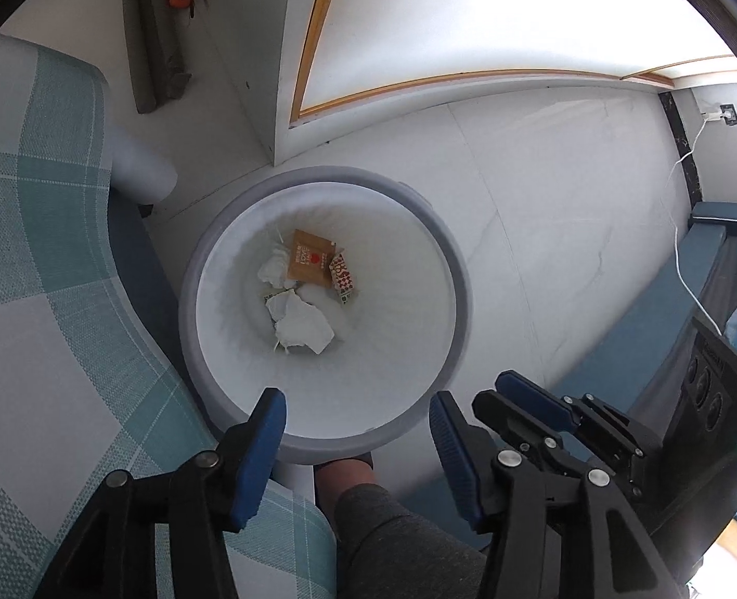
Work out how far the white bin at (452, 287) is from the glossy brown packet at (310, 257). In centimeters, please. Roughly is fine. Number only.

20

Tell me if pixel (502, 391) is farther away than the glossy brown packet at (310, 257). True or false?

False.

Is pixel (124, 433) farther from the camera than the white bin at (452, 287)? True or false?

False.

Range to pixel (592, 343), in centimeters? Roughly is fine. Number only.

61

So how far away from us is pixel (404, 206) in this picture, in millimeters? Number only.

211

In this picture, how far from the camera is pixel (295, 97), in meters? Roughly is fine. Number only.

0.22

